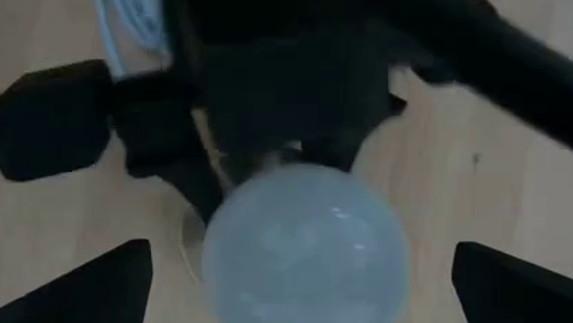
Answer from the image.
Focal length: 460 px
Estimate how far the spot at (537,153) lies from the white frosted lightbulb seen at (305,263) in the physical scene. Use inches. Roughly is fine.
About 9 inches.

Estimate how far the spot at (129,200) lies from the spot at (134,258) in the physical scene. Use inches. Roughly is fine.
About 6 inches.

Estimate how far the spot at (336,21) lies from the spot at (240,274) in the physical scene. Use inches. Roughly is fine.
About 3 inches.

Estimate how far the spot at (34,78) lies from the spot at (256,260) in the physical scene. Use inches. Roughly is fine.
About 4 inches.

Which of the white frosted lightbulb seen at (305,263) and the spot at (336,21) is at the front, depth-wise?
The spot at (336,21), I think.

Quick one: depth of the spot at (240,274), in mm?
Somewhere near 121 millimeters.

